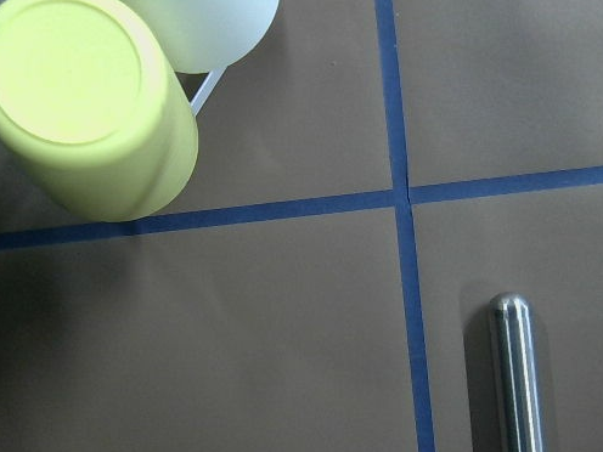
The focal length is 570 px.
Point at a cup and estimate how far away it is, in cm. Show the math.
Location: (77, 88)
Opposite edges: (19, 159), (156, 42)
Apparent size = sqrt((156 - 19)^2 + (159 - 42)^2) = 180 px
Actual size: about 5.6 cm
Distance = focal length * actual size / apparent size = 570 * 5.6 / 180 = 17.7 cm
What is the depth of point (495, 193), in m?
0.320
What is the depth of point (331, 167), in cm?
32.2
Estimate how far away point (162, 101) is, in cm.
17.9
